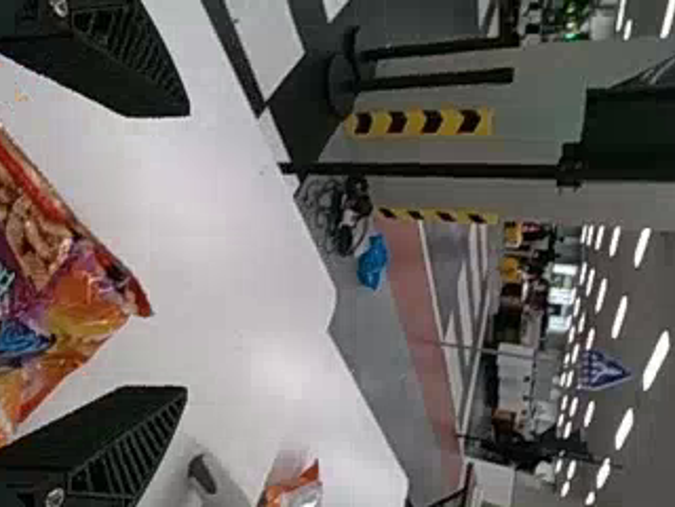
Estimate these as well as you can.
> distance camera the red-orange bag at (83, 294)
0.31 metres
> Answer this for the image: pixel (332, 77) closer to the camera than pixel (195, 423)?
nope
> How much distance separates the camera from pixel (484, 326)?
9.17 metres
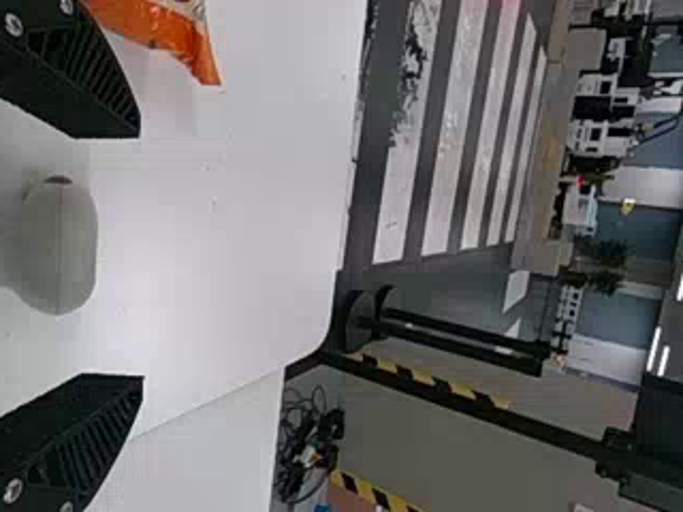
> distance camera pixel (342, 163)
0.54 metres
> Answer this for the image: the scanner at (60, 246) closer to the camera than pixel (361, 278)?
yep
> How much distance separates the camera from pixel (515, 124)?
4.82 metres
